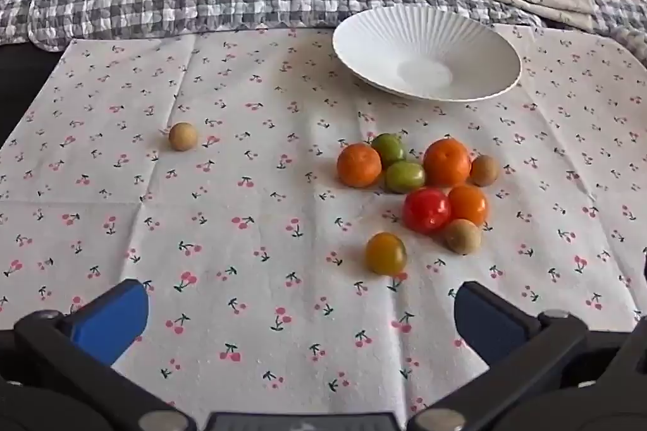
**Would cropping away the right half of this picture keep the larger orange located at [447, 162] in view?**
no

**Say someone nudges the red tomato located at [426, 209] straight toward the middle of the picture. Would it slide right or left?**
left

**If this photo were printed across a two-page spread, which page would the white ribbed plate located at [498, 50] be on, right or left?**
right

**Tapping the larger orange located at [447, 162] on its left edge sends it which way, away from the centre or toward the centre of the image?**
away from the centre

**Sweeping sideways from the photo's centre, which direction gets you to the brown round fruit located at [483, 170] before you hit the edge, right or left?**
right

